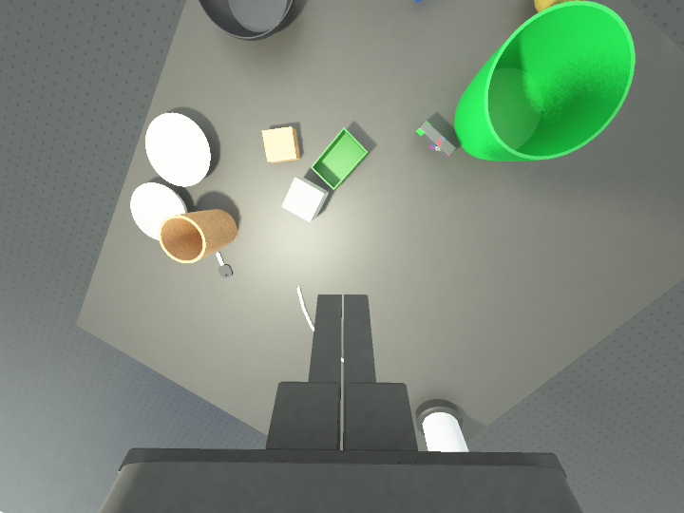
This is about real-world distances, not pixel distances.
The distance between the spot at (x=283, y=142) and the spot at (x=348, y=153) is 0.094 meters.
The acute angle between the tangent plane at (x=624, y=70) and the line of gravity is 1°.
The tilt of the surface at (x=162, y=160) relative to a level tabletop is 47°.
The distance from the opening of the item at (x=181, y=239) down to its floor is 0.085 meters.
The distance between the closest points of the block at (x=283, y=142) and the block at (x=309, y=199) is 0.026 meters.
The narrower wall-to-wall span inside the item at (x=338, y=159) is 0.041 meters.
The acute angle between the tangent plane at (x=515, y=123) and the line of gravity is 90°.
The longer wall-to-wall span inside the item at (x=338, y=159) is 0.066 meters.
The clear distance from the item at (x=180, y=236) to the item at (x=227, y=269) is 0.012 meters.
